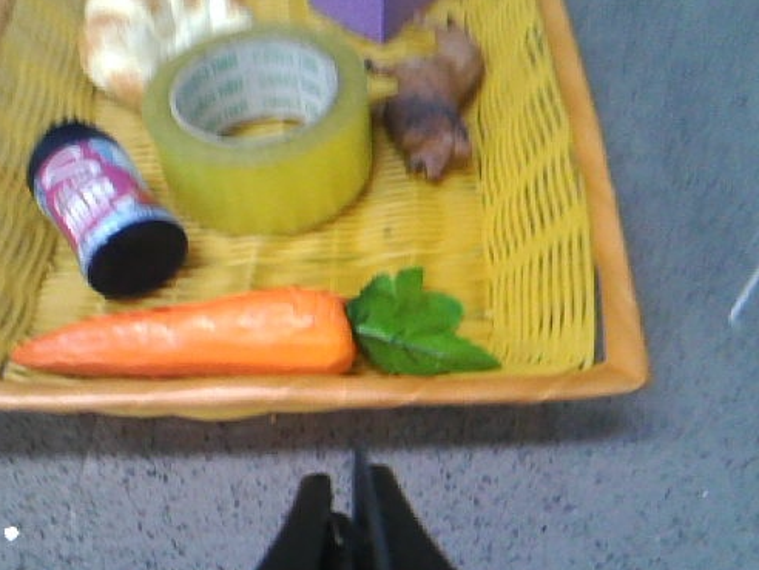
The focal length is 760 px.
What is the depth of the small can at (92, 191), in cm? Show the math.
True size ≈ 8.7 cm
Edges: (50, 128), (156, 286)
Apparent size = √((156 − 50)² + (286 − 128)²) = 190 px
Depth = focal length × true size / apparent size = 760 × 8.7 / 190 = 34.8 cm
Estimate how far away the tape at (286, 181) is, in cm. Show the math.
True size ≈ 9.9 cm
Edges: (163, 162), (367, 103)
Apparent size = √((367 − 163)² + (162 − 103)²) = 212 px
Depth = focal length × true size / apparent size = 760 × 9.9 / 212 = 35.5 cm
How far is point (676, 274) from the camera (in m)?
0.371
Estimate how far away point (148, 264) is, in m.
0.335
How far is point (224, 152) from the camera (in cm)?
34.1
